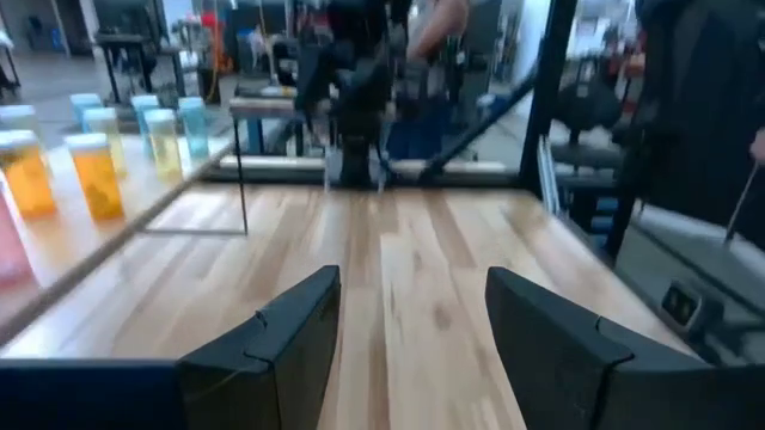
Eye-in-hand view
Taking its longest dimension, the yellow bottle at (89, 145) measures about 6 centimeters.
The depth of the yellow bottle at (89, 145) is 27 centimeters.
